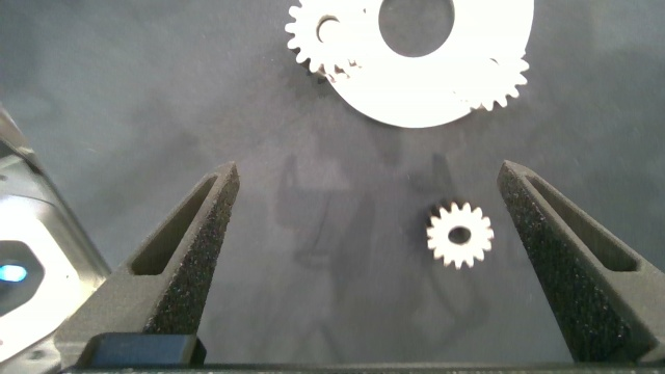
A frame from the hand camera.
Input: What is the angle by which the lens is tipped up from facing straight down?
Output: 13°
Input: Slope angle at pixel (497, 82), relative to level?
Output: 38°
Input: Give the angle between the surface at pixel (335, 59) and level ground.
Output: 9°
